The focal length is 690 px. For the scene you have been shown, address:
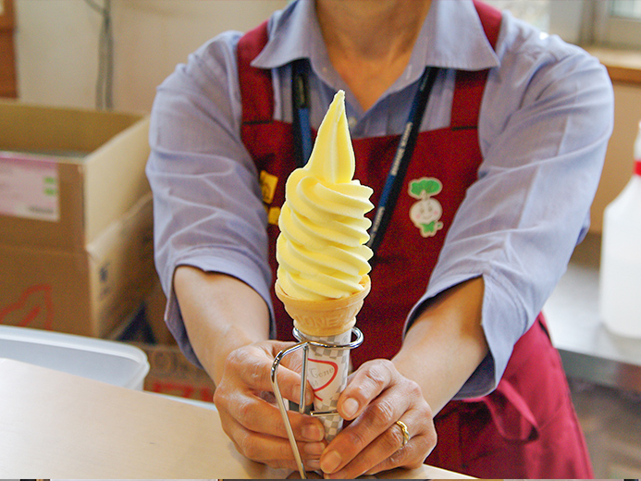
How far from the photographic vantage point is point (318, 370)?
0.60 meters

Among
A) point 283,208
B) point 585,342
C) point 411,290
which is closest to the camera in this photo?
point 283,208

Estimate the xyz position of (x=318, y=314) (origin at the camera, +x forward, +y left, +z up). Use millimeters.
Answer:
(558, 1, -59)

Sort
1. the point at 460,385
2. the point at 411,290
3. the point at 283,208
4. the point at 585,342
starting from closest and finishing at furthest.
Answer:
1. the point at 283,208
2. the point at 460,385
3. the point at 411,290
4. the point at 585,342

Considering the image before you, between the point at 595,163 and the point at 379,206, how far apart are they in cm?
32

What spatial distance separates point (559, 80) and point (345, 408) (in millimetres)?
672

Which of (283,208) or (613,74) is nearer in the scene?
(283,208)

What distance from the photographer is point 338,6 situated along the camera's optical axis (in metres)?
1.06

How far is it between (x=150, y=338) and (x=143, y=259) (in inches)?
7.5

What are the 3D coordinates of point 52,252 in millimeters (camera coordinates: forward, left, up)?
(1438, 553, -26)

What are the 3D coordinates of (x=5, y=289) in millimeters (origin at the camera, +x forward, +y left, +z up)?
(1391, 630, -99)

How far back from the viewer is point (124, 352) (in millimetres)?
924

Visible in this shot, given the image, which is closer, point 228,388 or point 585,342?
point 228,388

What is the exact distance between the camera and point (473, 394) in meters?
0.87

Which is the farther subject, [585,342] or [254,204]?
[585,342]

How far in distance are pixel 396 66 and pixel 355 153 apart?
0.57ft

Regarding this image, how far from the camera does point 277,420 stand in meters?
0.63

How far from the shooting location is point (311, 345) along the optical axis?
0.59 meters

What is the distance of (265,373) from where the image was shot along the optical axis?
0.65 m

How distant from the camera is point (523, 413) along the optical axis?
39.4 inches

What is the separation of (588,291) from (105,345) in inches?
42.8

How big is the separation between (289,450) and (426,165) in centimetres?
53

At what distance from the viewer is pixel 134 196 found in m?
1.61
